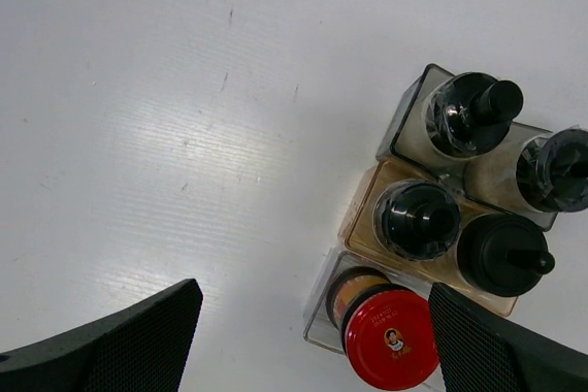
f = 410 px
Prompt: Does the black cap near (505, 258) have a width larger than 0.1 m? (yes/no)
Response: no

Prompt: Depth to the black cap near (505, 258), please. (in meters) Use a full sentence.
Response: The depth of the black cap near (505, 258) is 0.285 m.

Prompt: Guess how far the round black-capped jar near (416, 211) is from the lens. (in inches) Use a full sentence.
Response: The estimated depth of the round black-capped jar near (416, 211) from the camera is 10.5 in.

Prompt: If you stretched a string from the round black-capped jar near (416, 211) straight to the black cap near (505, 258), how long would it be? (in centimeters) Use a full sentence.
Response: The segment joining the round black-capped jar near (416, 211) and the black cap near (505, 258) has a length of 7.7 cm.

